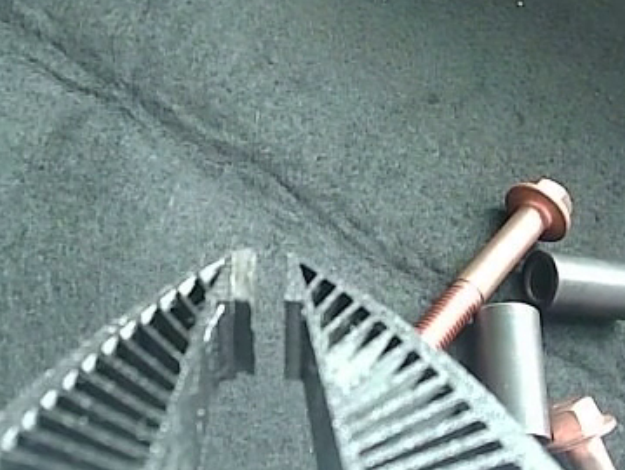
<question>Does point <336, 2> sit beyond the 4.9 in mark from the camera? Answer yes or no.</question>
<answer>yes</answer>
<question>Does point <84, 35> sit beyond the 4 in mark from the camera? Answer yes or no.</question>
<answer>yes</answer>
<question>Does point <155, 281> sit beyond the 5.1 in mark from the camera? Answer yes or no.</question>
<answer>yes</answer>
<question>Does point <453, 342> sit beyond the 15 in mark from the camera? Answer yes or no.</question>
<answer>no</answer>
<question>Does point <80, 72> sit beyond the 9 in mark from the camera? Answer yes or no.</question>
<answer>no</answer>
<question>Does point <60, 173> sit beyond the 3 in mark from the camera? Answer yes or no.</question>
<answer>yes</answer>
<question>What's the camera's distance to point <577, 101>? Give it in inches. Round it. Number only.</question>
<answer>10</answer>
